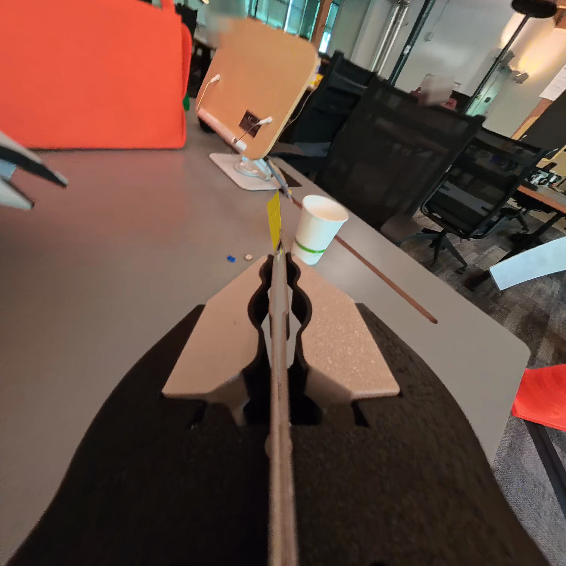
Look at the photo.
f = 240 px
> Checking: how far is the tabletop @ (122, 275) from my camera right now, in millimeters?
approx. 342mm
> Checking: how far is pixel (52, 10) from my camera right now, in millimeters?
approx. 389mm
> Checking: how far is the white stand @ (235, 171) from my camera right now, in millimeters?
approx. 694mm
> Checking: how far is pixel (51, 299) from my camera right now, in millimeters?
approx. 289mm
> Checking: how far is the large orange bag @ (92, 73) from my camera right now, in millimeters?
approx. 468mm
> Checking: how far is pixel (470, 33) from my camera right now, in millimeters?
approx. 4705mm
